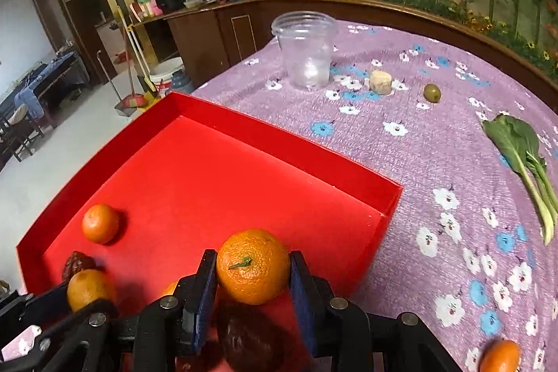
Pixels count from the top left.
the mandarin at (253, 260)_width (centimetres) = 3
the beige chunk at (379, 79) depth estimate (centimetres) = 23
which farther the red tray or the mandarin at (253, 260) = red tray
